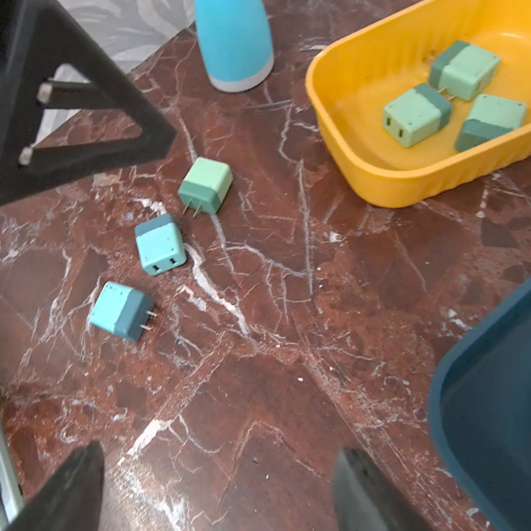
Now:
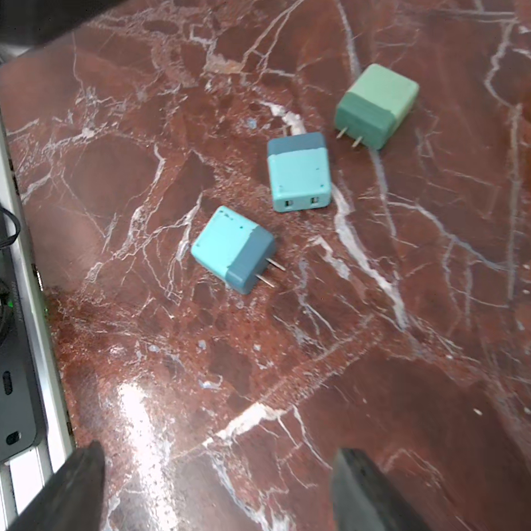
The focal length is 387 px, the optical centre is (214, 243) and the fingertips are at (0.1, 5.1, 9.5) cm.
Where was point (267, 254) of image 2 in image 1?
[144, 307]
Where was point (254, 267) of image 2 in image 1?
[133, 320]
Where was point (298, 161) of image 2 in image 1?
[155, 236]
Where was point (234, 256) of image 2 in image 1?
[118, 315]
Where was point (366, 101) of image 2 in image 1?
[195, 184]
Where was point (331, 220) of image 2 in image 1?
[191, 271]
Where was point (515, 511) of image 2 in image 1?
[332, 442]
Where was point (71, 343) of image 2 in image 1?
[14, 417]
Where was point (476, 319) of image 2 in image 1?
[291, 314]
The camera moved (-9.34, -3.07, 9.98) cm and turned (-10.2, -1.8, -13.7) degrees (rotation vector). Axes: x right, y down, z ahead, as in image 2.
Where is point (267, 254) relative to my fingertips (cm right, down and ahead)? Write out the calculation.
In image 1: (144, 307)
Lens distortion: small
With the camera's turn undone = (144, 307) rotated by (10.2, 1.8, 13.7) degrees = (152, 221)
Shift in x = 152 - 267 = -115 px
Pixels from centre = 152 - 214 = -62 px
Depth = (focal length · move right - pixels from centre · move ahead) / shift = (387 · (-9.34) - (-62) · 9.98) / (-115) = (-3614.58 - (-618.76)) / (-115) = -2995.82 / (-115) = 26.1 cm
Right of the camera = (x - centre x) · depth / focal length = (267 - 214) · 26.1 / 387 = 3.6 cm
Down from the camera = (y - centre y) · depth / focal length = (254 - 243) · 26.1 / 387 = 0.7 cm
From the fingertips = (right, down, depth) - fingertips = (3.6, 0.7, 26.1) - (0.1, 5.1, 9.5) = (3.5, -4.4, 16.6) cm
Between the fingers? no
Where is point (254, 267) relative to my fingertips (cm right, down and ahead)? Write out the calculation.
In image 1: (133, 320)
Lens distortion: small
With the camera's turn undone = (133, 320) rotated by (10.2, 1.8, 13.7) degrees = (139, 231)
Shift in x = 139 - 254 = -115 px
Pixels from centre = 139 - 214 = -75 px
Depth = (focal length · move right - pixels from centre · move ahead) / shift = (387 · (-9.34) - (-75) · 9.98) / (-115) = (-3614.58 - (-748.5)) / (-115) = -2866.08 / (-115) = 24.9 cm
Right of the camera ≈ 2.5 cm
Down from the camera ≈ 1.4 cm
From the fingertips = (right, down, depth) - fingertips = (2.5, 1.4, 24.9) - (0.1, 5.1, 9.5) = (2.4, -3.7, 15.4) cm
Between the fingers? no
